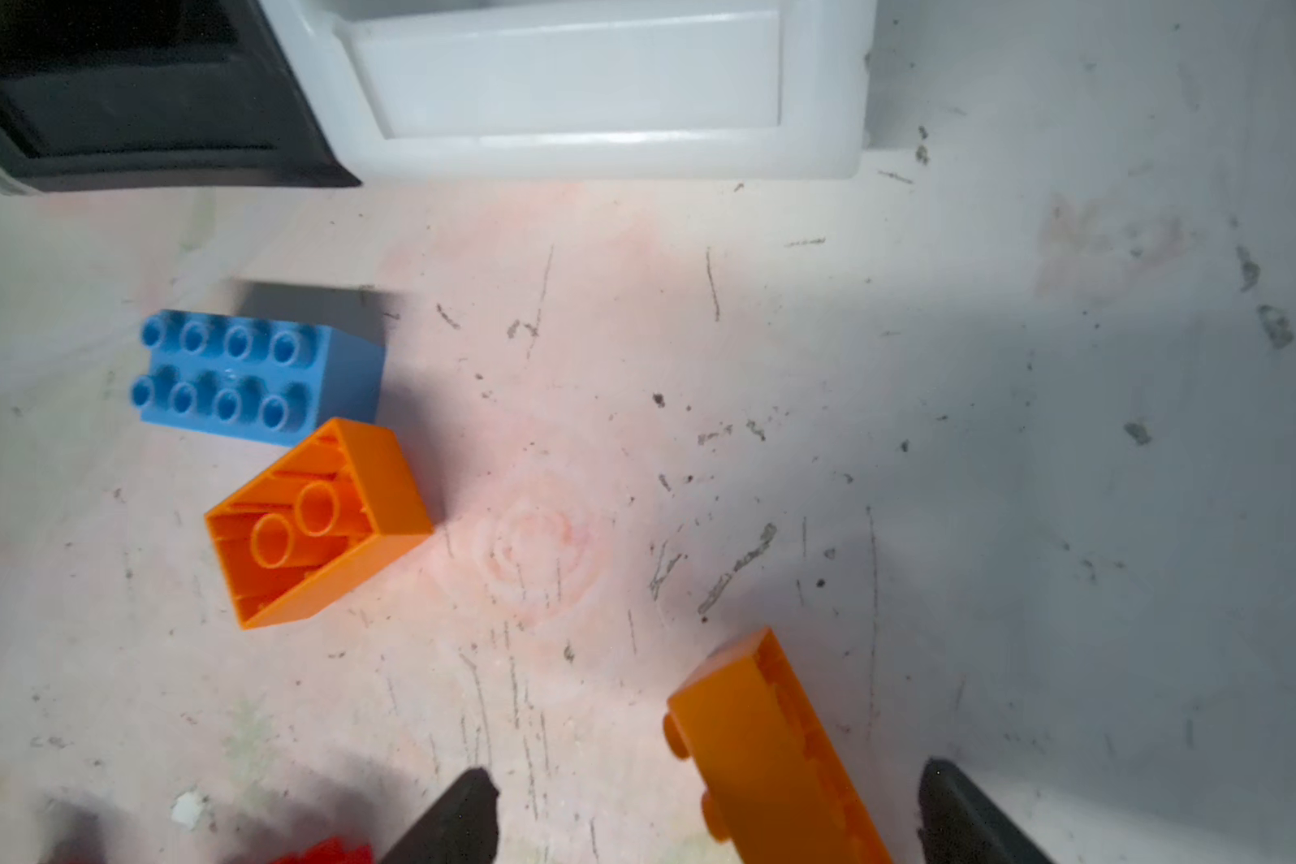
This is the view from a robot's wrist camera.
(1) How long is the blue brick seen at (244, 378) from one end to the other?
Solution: 6.7 centimeters.
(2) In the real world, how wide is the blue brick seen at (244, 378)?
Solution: 3.3 centimeters.
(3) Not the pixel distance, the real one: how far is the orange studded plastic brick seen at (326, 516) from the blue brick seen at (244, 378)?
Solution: 4.8 centimeters.
